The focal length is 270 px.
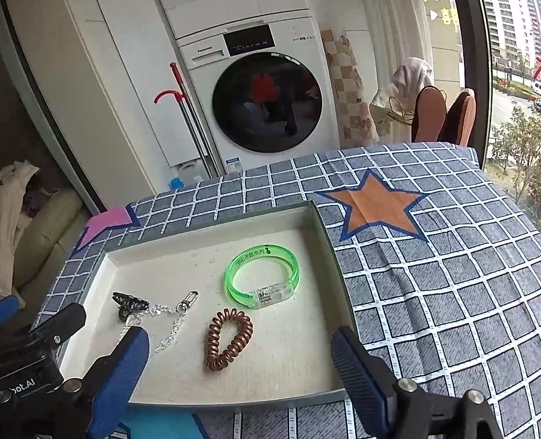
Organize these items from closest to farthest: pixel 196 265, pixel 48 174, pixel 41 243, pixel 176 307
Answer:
pixel 176 307 → pixel 196 265 → pixel 41 243 → pixel 48 174

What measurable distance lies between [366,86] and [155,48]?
3.316 ft

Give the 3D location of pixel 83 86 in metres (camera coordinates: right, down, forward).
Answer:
(-0.650, -0.525, 0.723)

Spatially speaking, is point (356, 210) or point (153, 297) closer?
point (153, 297)

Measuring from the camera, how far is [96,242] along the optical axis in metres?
0.418

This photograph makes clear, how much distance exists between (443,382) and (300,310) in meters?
0.145

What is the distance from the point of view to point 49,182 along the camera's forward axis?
0.953 m

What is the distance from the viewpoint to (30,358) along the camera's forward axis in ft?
0.279

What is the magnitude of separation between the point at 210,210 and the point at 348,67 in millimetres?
1137

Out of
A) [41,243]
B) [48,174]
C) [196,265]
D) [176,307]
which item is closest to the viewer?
[176,307]

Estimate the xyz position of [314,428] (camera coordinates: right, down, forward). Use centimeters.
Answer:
(3.7, 14.7, 14.8)

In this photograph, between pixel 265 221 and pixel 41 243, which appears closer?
pixel 265 221

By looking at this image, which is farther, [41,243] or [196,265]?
[41,243]

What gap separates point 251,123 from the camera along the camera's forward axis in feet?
3.937

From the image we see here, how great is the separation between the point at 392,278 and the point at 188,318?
0.207 m

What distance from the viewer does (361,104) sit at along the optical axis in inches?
48.31

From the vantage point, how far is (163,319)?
0.251 meters

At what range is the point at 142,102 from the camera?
42.80 inches

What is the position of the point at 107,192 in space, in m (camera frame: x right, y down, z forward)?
(-0.693, -0.139, 1.009)

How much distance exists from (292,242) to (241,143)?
1042mm

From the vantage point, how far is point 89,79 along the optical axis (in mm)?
714

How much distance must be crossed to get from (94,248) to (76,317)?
32.4 cm

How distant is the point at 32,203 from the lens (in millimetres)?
842
